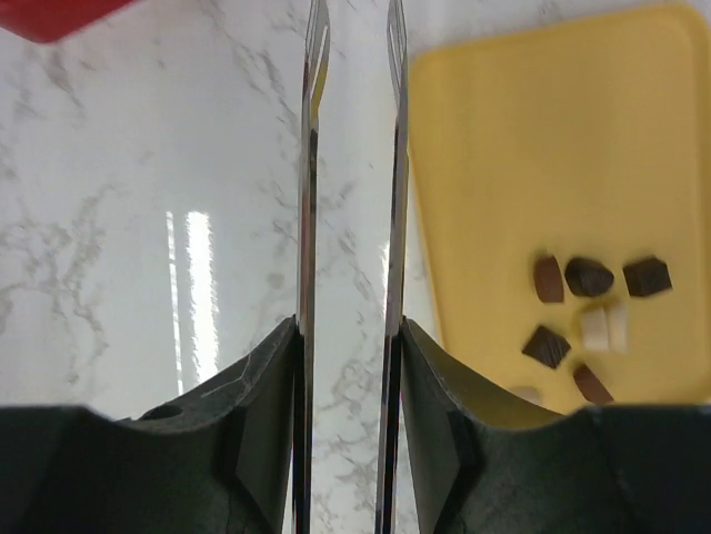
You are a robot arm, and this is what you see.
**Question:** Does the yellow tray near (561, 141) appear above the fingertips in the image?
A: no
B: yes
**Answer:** B

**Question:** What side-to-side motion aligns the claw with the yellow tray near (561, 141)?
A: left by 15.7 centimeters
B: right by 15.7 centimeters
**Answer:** B

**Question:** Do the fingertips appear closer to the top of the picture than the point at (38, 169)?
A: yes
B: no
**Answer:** B

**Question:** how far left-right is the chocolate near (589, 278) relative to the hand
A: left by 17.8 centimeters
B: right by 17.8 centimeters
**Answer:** B

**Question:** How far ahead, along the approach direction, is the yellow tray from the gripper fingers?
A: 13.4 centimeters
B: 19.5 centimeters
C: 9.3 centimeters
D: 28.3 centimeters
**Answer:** B

